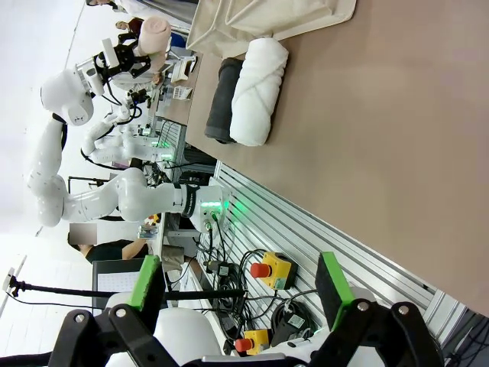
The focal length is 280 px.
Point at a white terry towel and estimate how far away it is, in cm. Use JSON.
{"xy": [257, 89], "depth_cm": 50.6}
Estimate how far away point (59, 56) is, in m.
4.41
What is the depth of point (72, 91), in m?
0.59
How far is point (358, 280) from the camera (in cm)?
49.2
